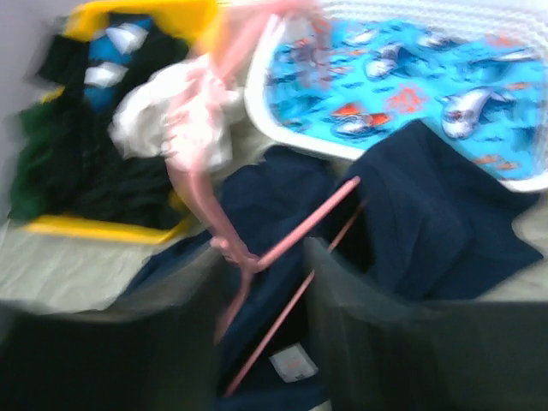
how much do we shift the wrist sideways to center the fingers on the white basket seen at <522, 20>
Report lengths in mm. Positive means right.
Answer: +287
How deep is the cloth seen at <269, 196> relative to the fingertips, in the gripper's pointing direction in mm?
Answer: 185
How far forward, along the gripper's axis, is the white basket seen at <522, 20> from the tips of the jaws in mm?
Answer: 337
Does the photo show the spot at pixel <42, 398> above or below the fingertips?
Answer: below
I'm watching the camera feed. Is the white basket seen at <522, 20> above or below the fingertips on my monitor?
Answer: above
